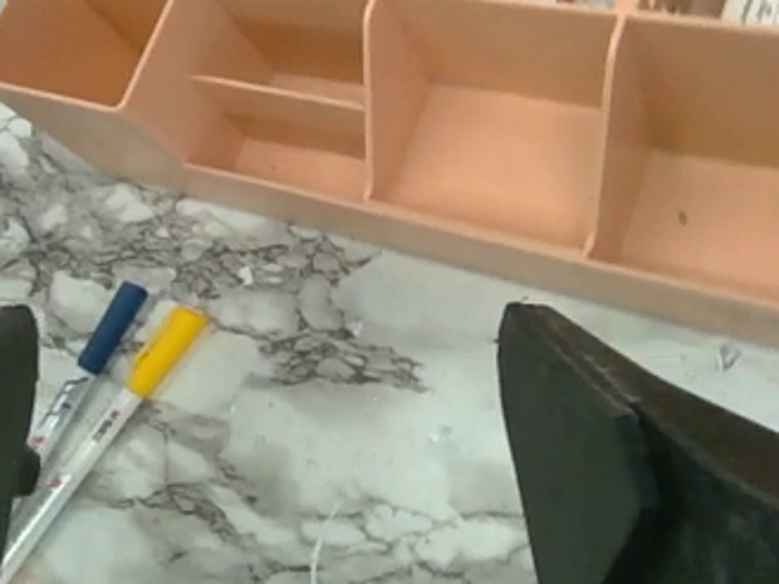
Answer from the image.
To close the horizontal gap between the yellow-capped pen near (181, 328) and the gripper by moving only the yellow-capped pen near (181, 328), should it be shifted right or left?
right
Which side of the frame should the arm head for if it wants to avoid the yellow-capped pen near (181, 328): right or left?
right
